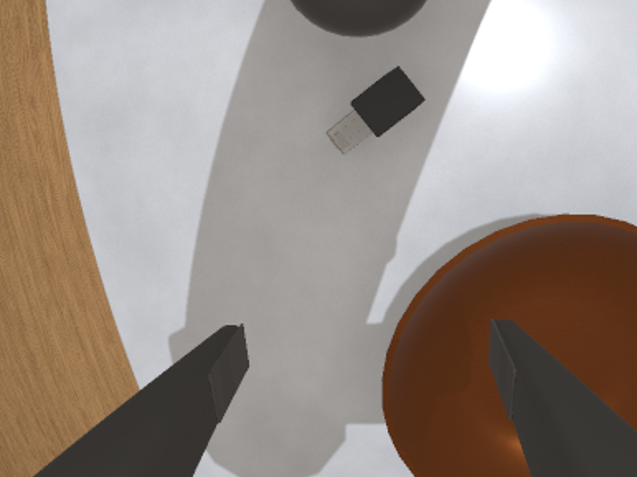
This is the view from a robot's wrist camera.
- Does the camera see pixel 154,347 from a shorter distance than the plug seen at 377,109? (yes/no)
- no
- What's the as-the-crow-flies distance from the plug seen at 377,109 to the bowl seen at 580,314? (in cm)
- 12.5 cm
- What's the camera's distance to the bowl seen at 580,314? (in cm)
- 20.9 cm
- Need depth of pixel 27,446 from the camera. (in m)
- 1.559 m
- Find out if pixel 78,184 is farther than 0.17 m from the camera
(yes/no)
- yes
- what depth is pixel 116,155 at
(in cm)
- 23.4 cm
